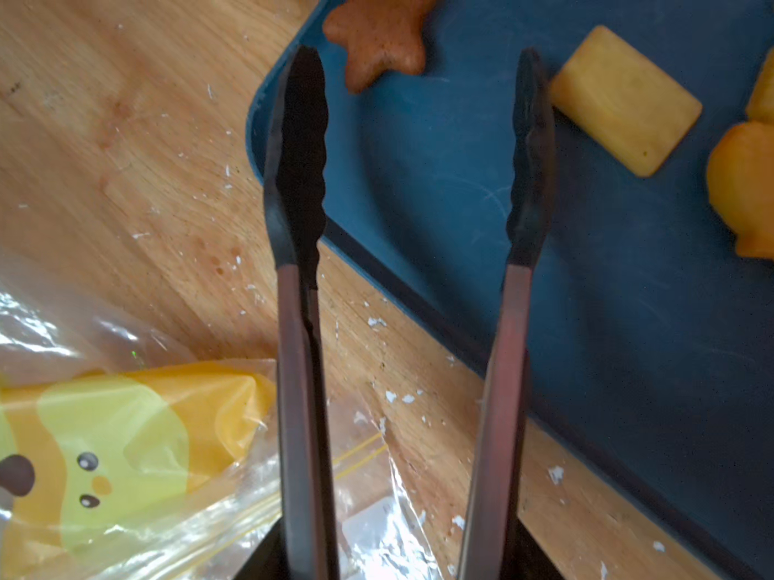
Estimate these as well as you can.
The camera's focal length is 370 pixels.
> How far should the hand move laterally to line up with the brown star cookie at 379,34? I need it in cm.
Left: 1.0 cm.
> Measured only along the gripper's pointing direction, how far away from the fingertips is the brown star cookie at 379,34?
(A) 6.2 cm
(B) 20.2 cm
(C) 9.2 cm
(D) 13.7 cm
D
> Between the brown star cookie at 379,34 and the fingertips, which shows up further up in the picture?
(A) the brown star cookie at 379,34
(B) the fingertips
A
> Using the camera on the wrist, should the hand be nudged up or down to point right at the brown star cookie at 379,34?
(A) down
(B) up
B
